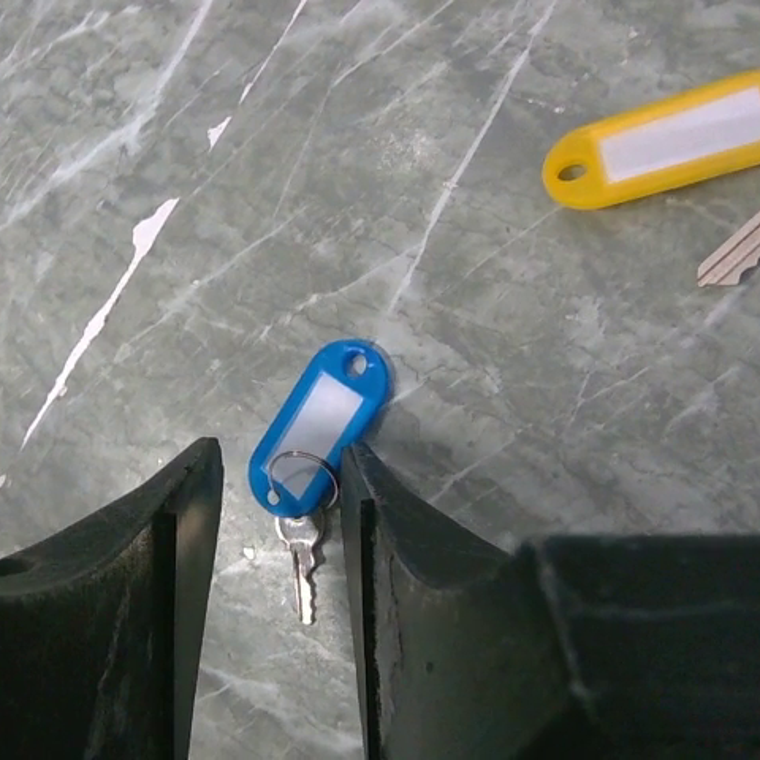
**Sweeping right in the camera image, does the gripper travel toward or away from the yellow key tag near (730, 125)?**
toward

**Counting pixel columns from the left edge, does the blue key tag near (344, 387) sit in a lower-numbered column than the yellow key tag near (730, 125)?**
yes

